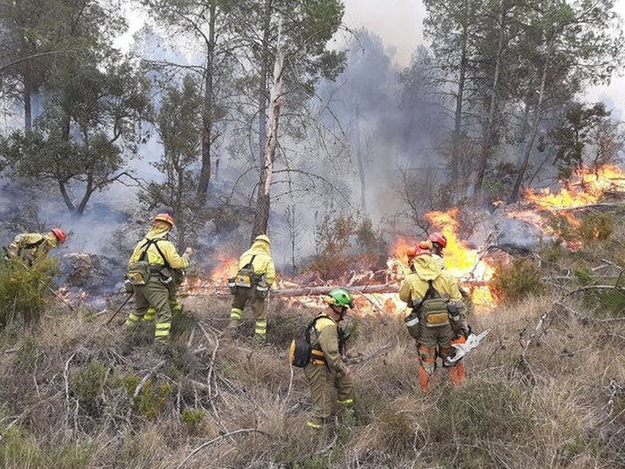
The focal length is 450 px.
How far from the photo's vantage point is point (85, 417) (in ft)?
13.7

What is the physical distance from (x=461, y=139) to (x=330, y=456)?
1870 centimetres

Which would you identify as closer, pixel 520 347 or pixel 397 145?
pixel 520 347

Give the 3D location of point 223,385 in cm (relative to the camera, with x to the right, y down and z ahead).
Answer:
(-101, 172, 514)

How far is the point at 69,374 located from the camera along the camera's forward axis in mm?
4637

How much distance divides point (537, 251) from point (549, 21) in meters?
10.6

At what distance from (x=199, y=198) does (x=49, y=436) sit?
11.5 m

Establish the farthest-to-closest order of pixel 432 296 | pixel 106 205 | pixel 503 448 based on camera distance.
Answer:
pixel 106 205 > pixel 432 296 > pixel 503 448

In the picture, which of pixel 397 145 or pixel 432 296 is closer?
pixel 432 296

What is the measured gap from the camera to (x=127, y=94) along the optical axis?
1563cm

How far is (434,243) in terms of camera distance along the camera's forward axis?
19.7 feet

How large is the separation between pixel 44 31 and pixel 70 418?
13.2 meters

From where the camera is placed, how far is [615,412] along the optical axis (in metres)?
4.12

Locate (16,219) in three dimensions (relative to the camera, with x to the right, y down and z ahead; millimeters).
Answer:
(-9935, -503, 15064)

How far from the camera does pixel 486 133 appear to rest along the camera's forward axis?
18.8m

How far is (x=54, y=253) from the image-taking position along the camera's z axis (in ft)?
45.5

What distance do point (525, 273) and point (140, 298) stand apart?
21.3 feet

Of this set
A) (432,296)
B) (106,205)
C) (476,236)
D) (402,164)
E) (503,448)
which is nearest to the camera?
(503,448)

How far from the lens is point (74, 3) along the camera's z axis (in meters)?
16.0

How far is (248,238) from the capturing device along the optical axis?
55.5 ft

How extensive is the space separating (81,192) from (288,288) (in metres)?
12.7

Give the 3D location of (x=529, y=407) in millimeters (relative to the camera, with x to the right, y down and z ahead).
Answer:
(1923, 1536, 4058)
